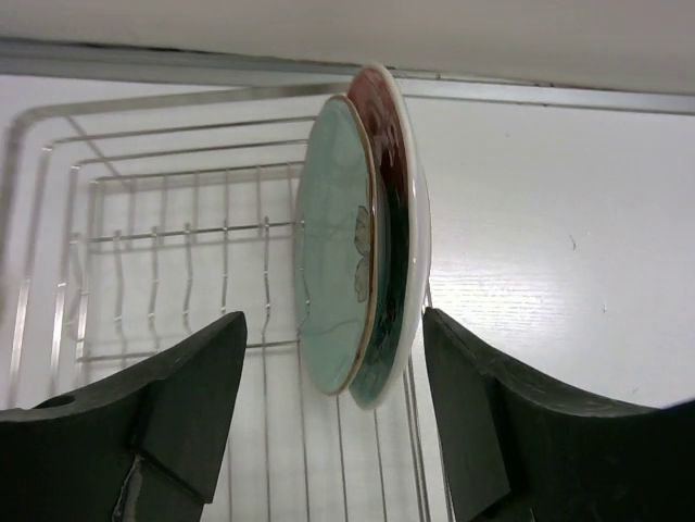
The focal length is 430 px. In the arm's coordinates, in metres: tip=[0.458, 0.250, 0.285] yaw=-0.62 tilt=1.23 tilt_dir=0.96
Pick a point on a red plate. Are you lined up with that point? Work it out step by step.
Red plate: pixel (386, 141)
Where the gripper would land if lowered vertically: (348, 364)
Offset right in the picture ~ 0.024 m
Offset up in the picture ~ 0.116 m
Picture right, in the arm's axes = (cos(yaw), sin(yaw)) = (cos(-0.62), sin(-0.62)) = (0.814, -0.581)
Picture up, in the arm's axes = (-sin(yaw), cos(yaw)) = (0.581, 0.814)
Move = offset right * picture right + offset up * picture up = 0.024 * (0.814, -0.581) + 0.116 * (0.581, 0.814) = (0.087, 0.080) m
Goal = tip + move = (0.458, 0.250) + (0.087, 0.080) = (0.545, 0.330) m
Length of the move = sqrt(0.087**2 + 0.080**2) = 0.118 m
Lined up (within 0.02 m)? 0.118 >= 0.02, so no
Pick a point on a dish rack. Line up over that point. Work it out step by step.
Dish rack: pixel (163, 239)
Where the gripper would land if lowered vertically: (348, 364)
Offset right in the picture ~ -0.190 m
Offset up in the picture ~ 0.142 m
Picture right, in the arm's axes = (cos(yaw), sin(yaw)) = (cos(-0.62), sin(-0.62)) = (0.814, -0.581)
Picture up, in the arm's axes = (-sin(yaw), cos(yaw)) = (0.581, 0.814)
Move = offset right * picture right + offset up * picture up = -0.190 * (0.814, -0.581) + 0.142 * (0.581, 0.814) = (-0.072, 0.226) m
Goal = tip + move = (0.458, 0.250) + (-0.072, 0.226) = (0.386, 0.476) m
Length of the move = sqrt((-0.072)**2 + 0.226**2) = 0.237 m
Already lined up (within 0.02 m)? 0.237 >= 0.02, so no
